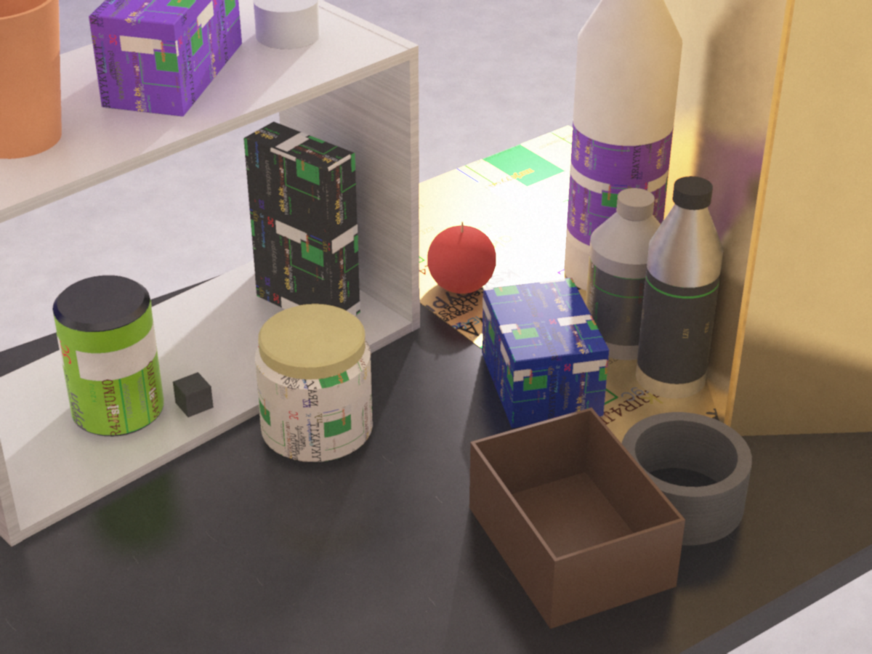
1. From the camera, how far is the can at (109,354)?
Around 112.7 cm.
2. How far is point (76,204) from where the picture was taken?
Around 275.0 cm.
3. Depth of the box at (543,351) from the viewer?
Around 117.0 cm.
